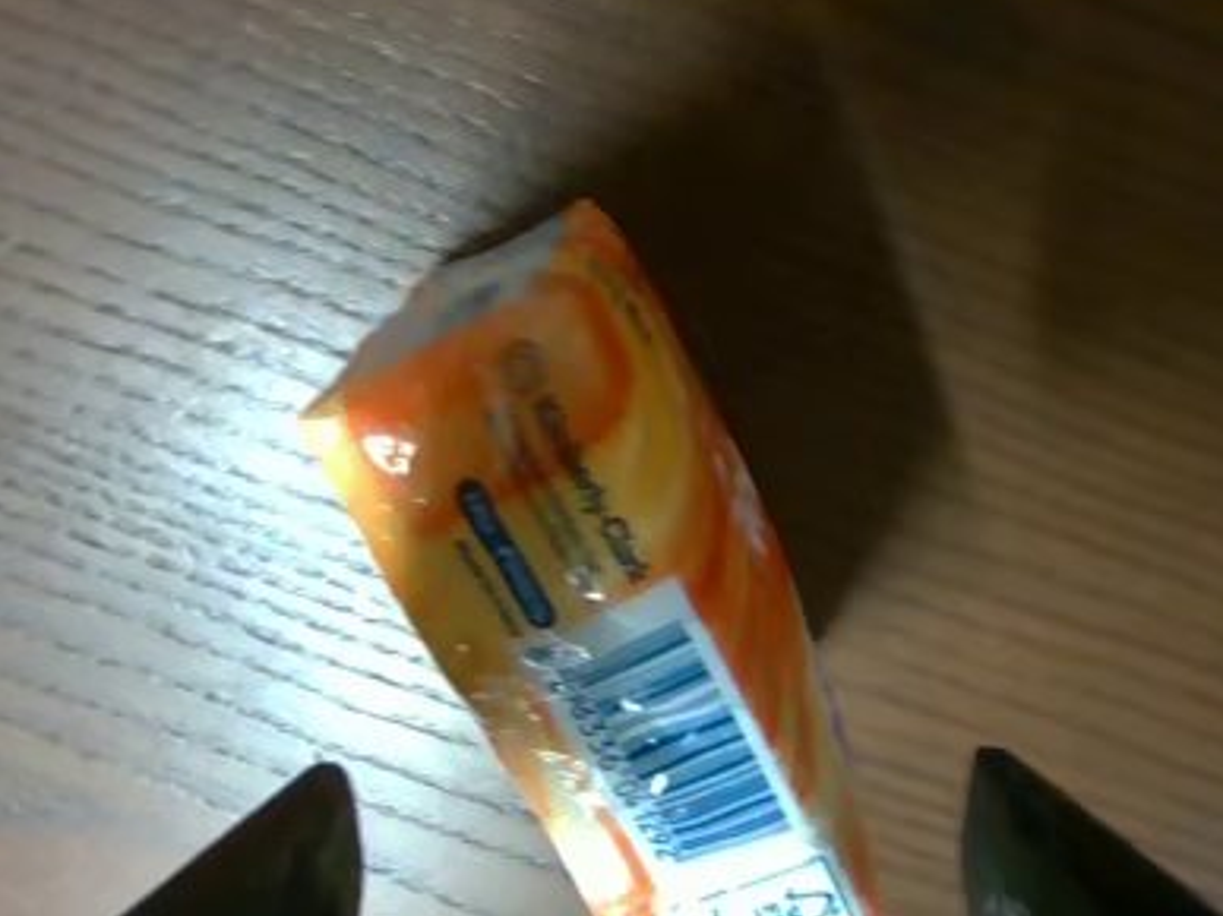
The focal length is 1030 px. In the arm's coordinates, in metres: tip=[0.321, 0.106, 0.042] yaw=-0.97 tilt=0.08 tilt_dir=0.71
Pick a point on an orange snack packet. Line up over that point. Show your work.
Orange snack packet: at (513, 424)
Where the gripper would land: (639, 845)
Offset right in the picture ~ -0.011 m
Offset up in the picture ~ 0.041 m
Picture right, in the arm's axes = (cos(yaw), sin(yaw)) = (cos(-0.97), sin(-0.97)) = (0.565, -0.825)
Picture up, in the arm's axes = (-sin(yaw), cos(yaw)) = (0.825, 0.565)
Move = offset right * picture right + offset up * picture up = -0.011 * (0.565, -0.825) + 0.041 * (0.825, 0.565) = (0.028, 0.032) m
Goal = tip + move = (0.321, 0.106) + (0.028, 0.032) = (0.349, 0.138) m
Length of the move = sqrt(0.028**2 + 0.032**2) = 0.043 m
Lined up already (within 0.02 m)? 0.043 >= 0.02, so no
